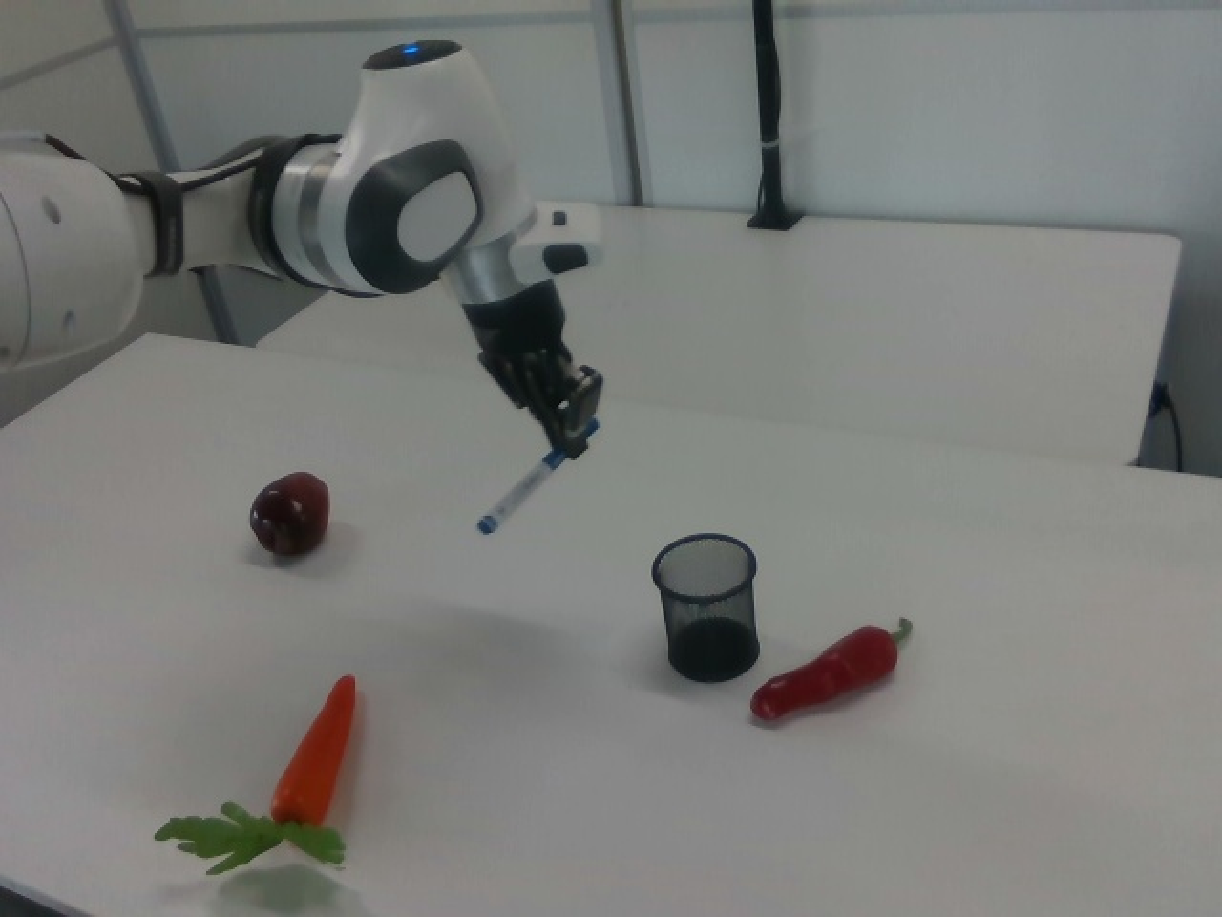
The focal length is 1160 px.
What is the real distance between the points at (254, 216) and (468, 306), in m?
0.174
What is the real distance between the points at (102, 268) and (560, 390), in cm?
42.6
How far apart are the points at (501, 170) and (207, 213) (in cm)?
20.0
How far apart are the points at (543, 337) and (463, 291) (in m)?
0.074
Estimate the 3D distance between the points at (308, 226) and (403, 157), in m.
0.076
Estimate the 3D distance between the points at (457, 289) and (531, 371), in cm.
9.7
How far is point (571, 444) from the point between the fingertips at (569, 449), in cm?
2.5
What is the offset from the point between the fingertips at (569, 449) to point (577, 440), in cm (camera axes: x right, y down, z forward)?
0.7, -0.8, -2.7
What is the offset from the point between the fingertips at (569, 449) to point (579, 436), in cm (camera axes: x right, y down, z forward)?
0.9, -1.1, -2.7
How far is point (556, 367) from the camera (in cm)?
90.8
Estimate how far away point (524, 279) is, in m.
0.857
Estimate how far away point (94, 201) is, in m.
0.588
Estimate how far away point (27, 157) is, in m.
0.585
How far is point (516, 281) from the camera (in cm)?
85.5
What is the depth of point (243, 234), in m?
0.793
